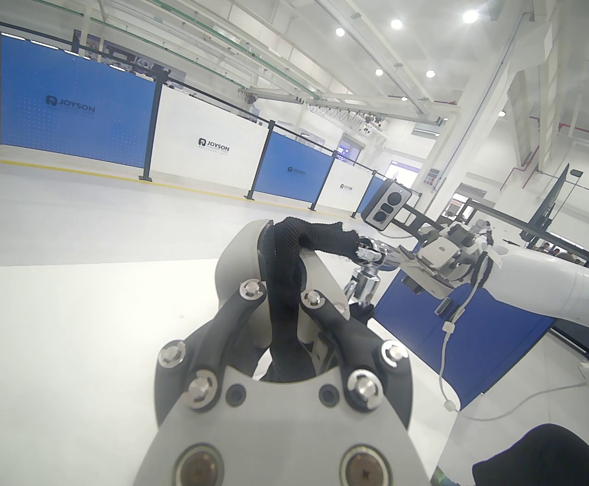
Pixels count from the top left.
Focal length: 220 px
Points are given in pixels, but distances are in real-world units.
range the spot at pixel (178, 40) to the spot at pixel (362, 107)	4.58 m
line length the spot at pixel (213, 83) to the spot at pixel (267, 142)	3.41 m
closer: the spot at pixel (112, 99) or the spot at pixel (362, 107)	the spot at pixel (112, 99)
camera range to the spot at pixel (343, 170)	4.15 m
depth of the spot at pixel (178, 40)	4.50 m
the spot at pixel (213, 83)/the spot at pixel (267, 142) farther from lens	the spot at pixel (213, 83)
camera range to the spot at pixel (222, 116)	2.74 m
